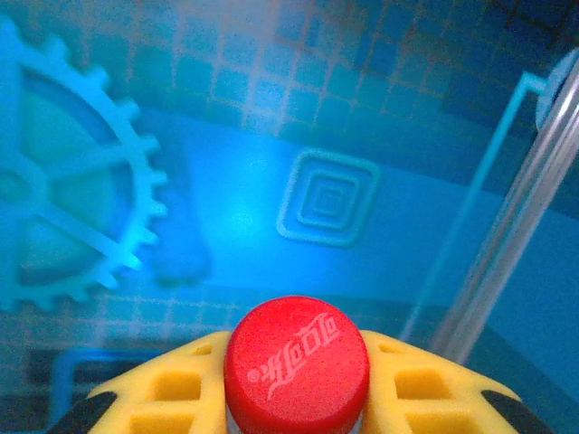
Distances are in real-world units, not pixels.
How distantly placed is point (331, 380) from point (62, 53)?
0.359m

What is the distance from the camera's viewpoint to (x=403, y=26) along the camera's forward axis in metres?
0.370

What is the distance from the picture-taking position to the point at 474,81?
415 mm

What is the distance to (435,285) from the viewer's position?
53.3 centimetres

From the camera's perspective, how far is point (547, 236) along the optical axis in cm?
46.3

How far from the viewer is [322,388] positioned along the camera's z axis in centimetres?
7.1

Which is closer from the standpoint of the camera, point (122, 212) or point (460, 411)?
point (460, 411)

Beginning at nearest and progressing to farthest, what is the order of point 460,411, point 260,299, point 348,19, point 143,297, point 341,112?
point 460,411, point 348,19, point 341,112, point 143,297, point 260,299

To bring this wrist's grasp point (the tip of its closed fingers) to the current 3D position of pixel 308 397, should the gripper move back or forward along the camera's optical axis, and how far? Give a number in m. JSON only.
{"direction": "back", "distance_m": 0.024}

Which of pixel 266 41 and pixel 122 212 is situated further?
pixel 122 212

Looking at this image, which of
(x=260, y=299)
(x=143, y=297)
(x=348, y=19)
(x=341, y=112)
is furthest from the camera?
(x=260, y=299)

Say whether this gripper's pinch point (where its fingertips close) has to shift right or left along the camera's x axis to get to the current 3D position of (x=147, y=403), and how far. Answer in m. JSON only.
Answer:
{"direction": "left", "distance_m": 0.025}

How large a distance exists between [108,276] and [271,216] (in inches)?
7.75

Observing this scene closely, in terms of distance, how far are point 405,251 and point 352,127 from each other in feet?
0.648

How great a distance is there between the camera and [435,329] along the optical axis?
0.573m

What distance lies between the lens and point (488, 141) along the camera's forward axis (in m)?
0.453

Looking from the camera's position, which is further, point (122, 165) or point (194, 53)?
point (122, 165)

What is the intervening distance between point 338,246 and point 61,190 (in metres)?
0.317

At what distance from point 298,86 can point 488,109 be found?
24.6 centimetres

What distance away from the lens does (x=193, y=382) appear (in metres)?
0.066

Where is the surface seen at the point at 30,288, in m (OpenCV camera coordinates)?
(-0.281, 0.074, 0.378)

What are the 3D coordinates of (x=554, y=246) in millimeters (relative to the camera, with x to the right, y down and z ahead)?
(342, 33, 455)

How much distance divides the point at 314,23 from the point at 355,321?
1.288 ft

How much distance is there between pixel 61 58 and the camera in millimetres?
306

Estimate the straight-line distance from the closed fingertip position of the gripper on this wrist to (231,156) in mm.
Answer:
312

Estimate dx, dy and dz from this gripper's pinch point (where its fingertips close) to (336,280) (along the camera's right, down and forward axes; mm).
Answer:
(60, 47, 391)

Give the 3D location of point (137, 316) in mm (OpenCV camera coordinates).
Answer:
(-185, 117, 427)
